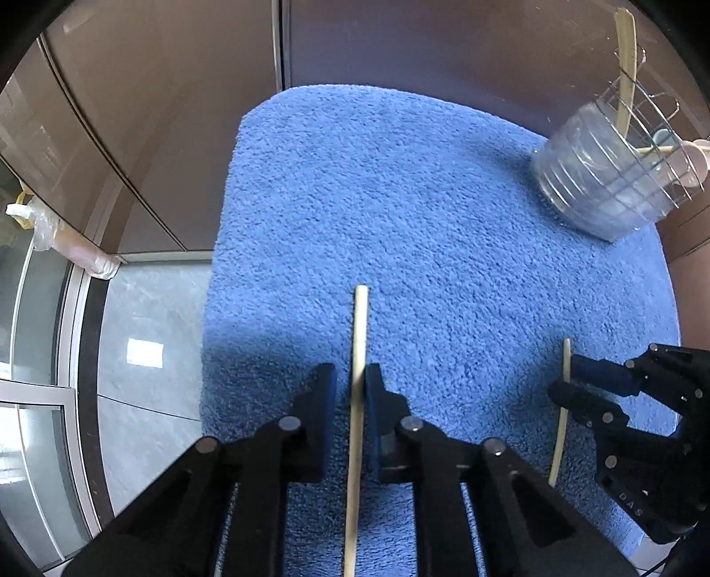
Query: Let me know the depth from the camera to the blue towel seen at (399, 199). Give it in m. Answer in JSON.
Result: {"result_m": 0.153}
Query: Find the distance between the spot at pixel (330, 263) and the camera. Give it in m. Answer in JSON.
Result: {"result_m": 0.138}
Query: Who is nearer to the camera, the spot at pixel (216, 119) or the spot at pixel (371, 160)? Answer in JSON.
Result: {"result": "spot at pixel (371, 160)"}
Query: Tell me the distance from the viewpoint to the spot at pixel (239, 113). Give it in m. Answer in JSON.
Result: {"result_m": 0.211}
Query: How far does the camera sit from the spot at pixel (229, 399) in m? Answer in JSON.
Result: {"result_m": 0.115}
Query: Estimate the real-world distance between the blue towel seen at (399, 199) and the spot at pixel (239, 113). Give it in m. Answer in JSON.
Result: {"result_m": 0.200}
